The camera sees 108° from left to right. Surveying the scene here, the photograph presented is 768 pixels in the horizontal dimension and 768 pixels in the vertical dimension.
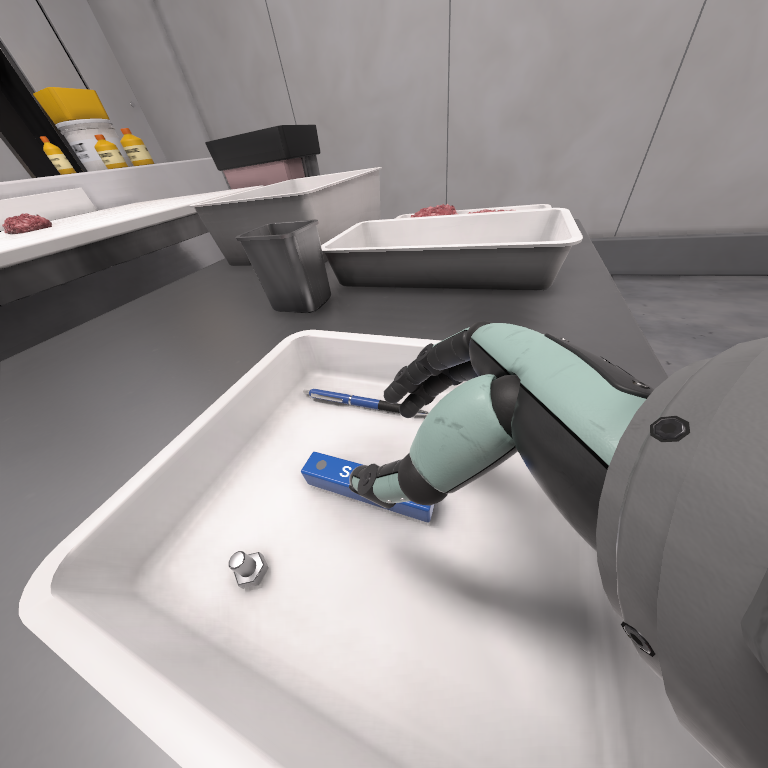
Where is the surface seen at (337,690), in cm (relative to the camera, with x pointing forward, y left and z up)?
(13.4, 2.3, -15.0)

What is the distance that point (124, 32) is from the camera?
1.794m

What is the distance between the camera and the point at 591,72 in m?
1.472

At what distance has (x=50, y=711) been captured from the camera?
0.145m

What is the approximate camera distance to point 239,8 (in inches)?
70.10

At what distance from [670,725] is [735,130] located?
8.633 ft

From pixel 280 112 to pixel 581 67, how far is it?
6.475ft

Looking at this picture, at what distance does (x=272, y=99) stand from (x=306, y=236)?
259.2 cm

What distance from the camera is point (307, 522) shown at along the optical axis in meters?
0.197

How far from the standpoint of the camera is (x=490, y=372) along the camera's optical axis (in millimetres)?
87

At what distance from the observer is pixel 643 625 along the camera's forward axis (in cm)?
3.7

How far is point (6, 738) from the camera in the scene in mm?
139

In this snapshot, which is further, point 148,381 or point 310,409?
point 148,381

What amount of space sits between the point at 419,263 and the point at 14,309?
5.554 ft

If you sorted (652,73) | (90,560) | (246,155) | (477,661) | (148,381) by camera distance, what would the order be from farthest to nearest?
(652,73) > (246,155) > (148,381) > (90,560) > (477,661)

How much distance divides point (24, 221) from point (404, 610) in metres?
1.435

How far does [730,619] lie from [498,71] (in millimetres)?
2479

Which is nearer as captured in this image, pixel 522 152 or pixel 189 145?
pixel 522 152

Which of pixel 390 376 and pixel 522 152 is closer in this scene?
pixel 390 376

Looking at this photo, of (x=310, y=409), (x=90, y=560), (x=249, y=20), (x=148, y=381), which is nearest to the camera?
(x=90, y=560)

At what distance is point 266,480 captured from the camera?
0.228 meters

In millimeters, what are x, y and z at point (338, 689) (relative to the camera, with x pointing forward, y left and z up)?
(134, 22, -150)

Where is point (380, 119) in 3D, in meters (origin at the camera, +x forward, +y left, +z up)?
(1.899, 0.024, 1.835)
